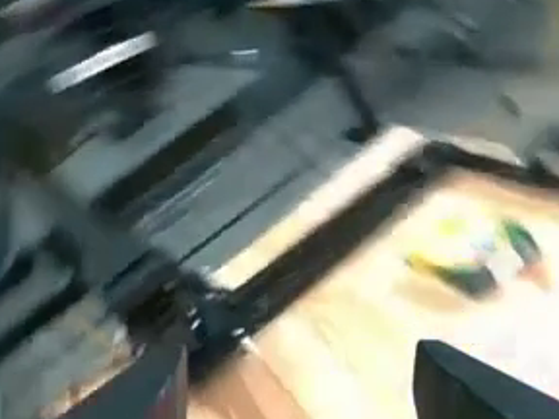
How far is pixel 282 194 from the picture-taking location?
9.931 feet

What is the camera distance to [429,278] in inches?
23.53

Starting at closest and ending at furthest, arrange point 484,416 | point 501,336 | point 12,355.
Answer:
point 484,416
point 501,336
point 12,355

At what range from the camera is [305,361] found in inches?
23.47

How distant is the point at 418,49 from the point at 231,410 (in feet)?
10.676

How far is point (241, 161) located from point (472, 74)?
1.315m

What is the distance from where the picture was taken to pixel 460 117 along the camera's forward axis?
2.731 meters

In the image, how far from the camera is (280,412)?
1.826ft

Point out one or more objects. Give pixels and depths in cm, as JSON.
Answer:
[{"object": "yellow-green crayon box", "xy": [472, 257], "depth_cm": 55.3}]

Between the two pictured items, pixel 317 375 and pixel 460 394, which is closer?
pixel 460 394

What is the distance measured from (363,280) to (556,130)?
0.237 meters

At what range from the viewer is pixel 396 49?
3.691 metres

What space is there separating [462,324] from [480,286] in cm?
4.0

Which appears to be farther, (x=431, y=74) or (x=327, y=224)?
(x=431, y=74)

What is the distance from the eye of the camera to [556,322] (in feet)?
1.567

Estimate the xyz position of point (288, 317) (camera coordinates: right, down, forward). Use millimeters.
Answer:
(9, 117, 671)

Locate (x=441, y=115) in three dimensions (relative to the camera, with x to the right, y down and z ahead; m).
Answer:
(0.709, -0.409, 2.831)

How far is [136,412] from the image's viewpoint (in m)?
0.073
